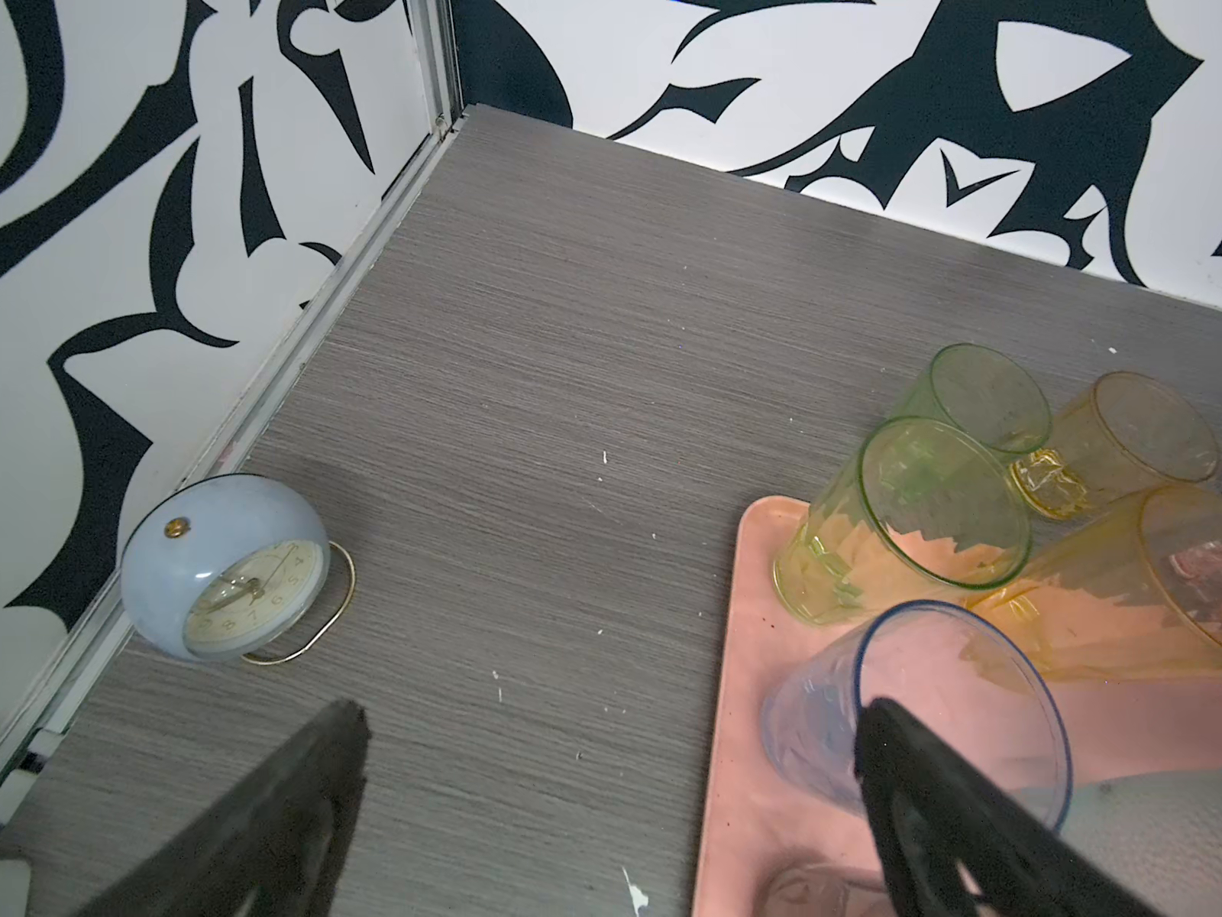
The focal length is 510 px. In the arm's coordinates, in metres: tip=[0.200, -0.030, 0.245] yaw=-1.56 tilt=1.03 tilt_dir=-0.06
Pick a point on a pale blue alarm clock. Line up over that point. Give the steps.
Pale blue alarm clock: pixel (224, 565)
Where the gripper would land: (552, 769)
Error right in the picture ≈ -0.163 m
Error up in the picture ≈ 0.078 m
Picture right, in the arm's axes = (cos(yaw), sin(yaw)) = (cos(-1.56), sin(-1.56)) = (0.011, -1.000)
Picture up, in the arm's axes = (-sin(yaw), cos(yaw)) = (1.000, 0.011)
Move = error right · picture right + error up · picture up = -0.163 · (0.011, -1.000) + 0.078 · (1.000, 0.011) = (0.076, 0.164) m
Target = tip + move = (0.200, -0.030) + (0.076, 0.164) = (0.276, 0.134) m
Length of the move = √(0.076² + 0.164²) = 0.181 m
Already lined up (within 0.02 m)? 0.181 ≥ 0.02, so no
